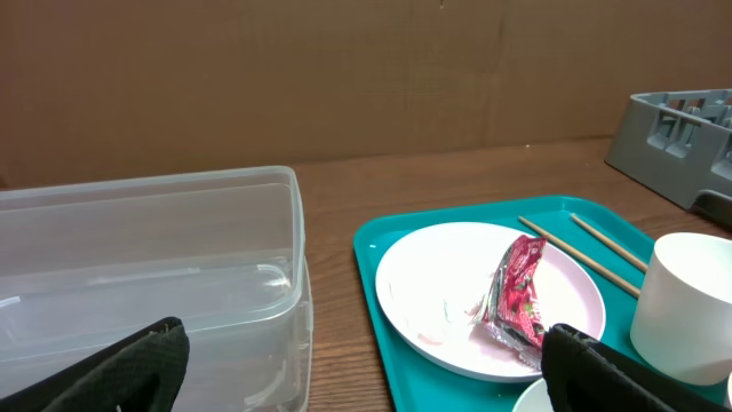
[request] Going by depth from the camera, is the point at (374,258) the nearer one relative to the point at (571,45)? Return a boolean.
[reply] True
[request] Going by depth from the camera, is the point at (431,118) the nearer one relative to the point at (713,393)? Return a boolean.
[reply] False
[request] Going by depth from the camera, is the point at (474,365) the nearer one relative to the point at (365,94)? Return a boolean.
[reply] True
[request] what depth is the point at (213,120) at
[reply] It's roughly 0.553 meters from the lens.
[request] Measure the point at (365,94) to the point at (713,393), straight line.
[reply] roughly 0.497 meters
